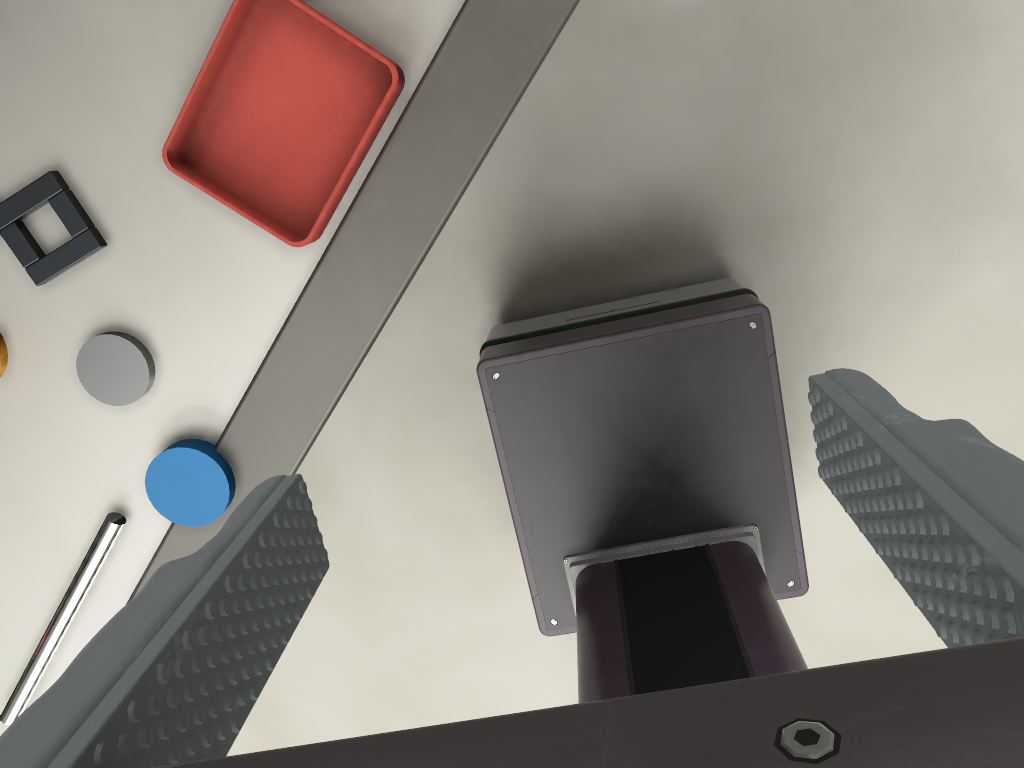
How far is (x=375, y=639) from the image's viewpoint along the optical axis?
1533 mm

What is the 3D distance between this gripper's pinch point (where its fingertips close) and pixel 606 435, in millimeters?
963

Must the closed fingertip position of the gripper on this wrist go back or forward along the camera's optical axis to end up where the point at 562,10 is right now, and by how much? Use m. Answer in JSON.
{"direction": "forward", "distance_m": 0.243}

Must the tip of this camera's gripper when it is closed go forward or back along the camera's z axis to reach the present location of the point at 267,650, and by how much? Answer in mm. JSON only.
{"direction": "back", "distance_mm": 29}

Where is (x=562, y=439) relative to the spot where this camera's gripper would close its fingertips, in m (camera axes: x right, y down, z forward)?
(0.059, 0.056, 0.960)

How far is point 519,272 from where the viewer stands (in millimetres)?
1326

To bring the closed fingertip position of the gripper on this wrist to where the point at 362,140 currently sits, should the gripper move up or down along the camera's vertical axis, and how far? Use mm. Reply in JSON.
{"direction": "up", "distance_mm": 146}

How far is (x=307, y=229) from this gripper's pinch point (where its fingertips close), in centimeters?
32.8

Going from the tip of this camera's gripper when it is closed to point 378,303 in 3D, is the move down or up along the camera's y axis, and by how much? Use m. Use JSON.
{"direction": "up", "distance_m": 0.066}

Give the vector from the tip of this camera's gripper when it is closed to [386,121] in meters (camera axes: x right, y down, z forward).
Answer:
(-0.078, -0.162, 0.269)

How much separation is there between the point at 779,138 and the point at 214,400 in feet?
3.319

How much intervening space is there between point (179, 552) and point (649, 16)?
101.7 cm

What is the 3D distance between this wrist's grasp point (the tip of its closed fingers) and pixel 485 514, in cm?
128.3

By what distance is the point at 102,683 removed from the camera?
11.5cm

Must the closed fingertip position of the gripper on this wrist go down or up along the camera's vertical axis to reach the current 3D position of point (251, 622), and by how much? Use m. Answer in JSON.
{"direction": "down", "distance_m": 0.023}

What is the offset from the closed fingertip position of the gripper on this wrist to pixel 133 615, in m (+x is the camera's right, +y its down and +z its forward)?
(-0.070, 0.017, -0.050)

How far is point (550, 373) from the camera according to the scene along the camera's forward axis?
1119 mm

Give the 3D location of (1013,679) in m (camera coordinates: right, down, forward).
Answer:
(0.038, 0.023, 0.064)

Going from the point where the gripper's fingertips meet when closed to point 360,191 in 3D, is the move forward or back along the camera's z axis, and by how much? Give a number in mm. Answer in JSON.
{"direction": "forward", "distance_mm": 275}

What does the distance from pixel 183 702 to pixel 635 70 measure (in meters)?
1.239
